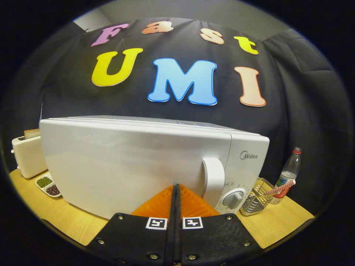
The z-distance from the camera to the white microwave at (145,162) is 12 cm.
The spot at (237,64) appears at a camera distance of 55 cm.
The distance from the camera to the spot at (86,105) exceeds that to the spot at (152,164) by 38 cm.
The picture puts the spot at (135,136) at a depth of 11 cm.
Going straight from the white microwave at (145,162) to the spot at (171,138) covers 4 cm.
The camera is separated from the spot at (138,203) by 13 cm.
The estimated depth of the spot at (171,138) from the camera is 12 cm.
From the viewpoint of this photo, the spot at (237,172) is 13 cm away.
